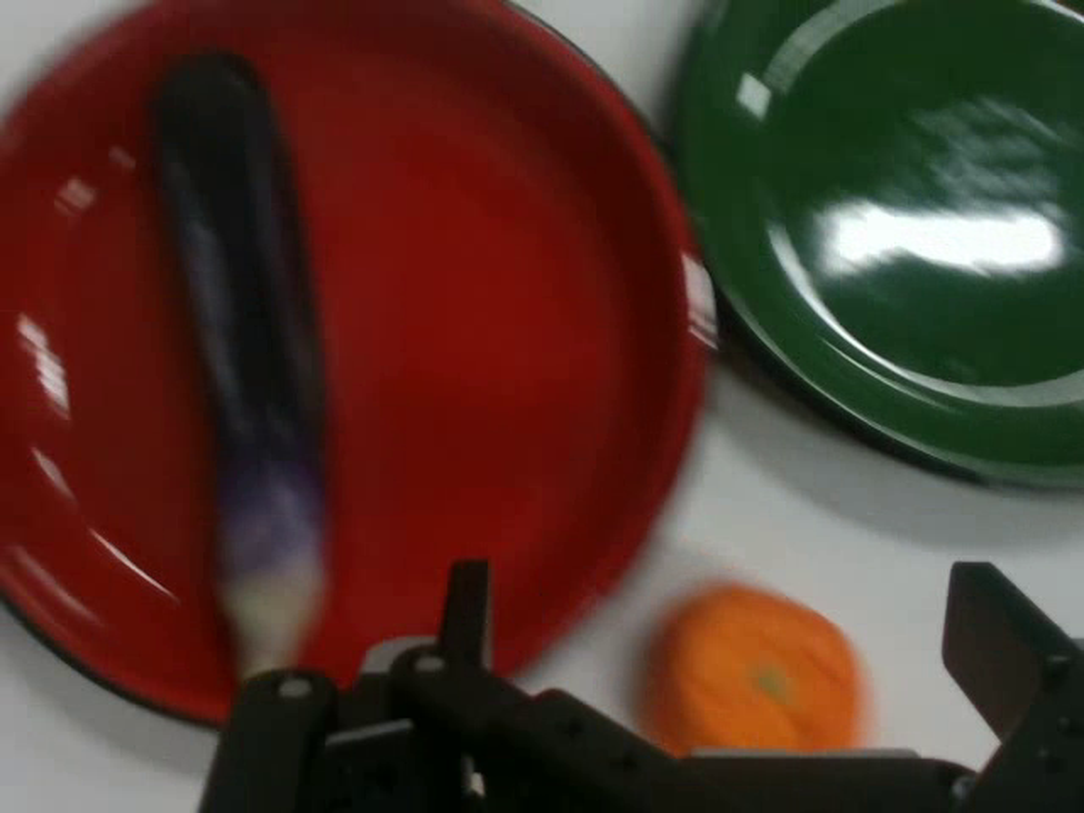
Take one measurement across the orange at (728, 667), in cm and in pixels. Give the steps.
Real size ≈ 6.4 cm
Opposite edges: (643, 669), (859, 664)
Size in the image = √((859 - 643)² + (669 - 664)²) = 216 px
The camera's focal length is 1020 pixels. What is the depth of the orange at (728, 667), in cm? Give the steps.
Depth = focal length · real size / size in the image = 1020 · 6.4 / 216 = 30.2 cm
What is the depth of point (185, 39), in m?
0.342
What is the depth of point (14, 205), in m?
0.335
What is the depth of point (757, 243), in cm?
34.3
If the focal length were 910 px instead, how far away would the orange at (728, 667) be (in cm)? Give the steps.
Depth = focal length · real size / size in the image = 910 · 6.4 / 216 = 27.0 cm
